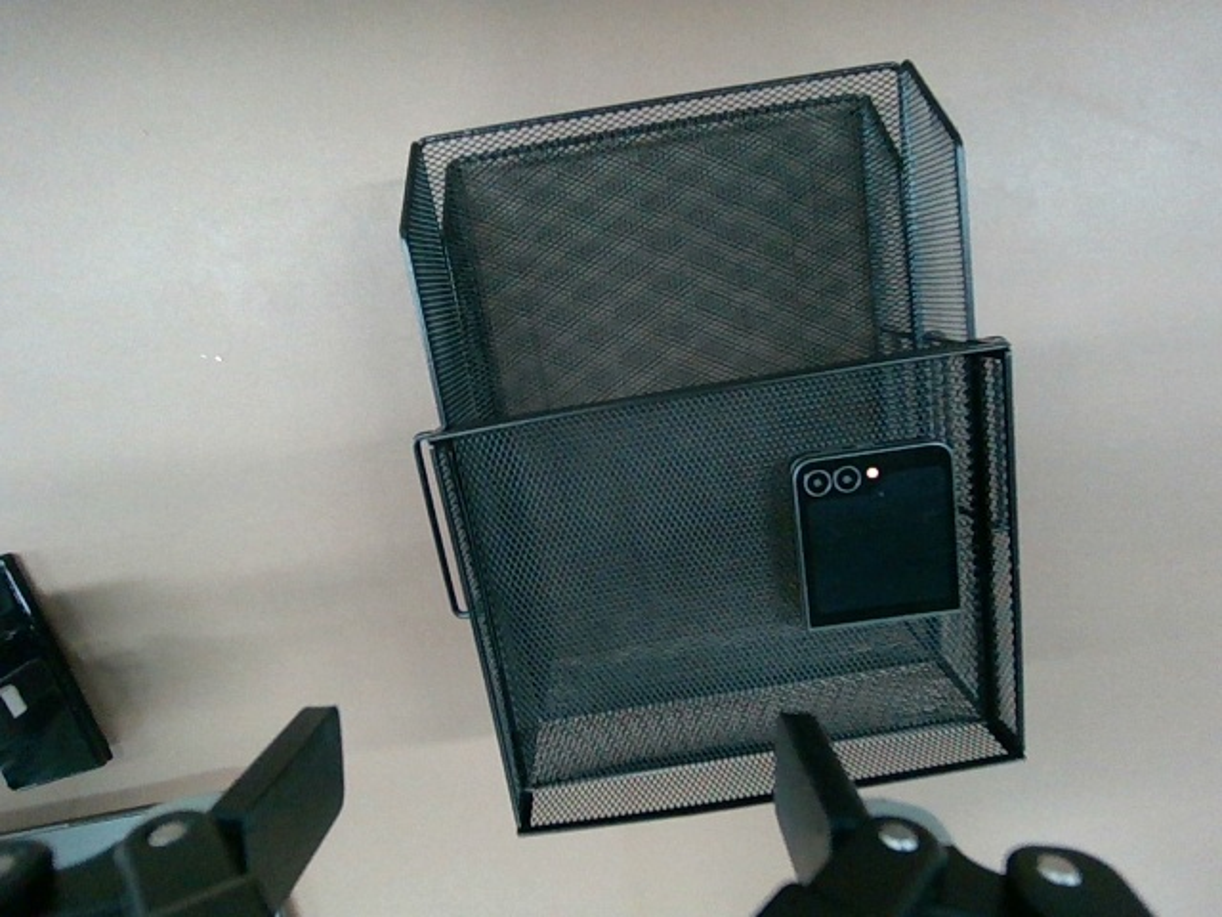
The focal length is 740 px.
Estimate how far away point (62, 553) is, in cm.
47.9
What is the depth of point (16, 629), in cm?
47.9
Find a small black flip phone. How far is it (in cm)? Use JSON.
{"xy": [875, 535], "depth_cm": 33.2}
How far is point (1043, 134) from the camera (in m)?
0.429
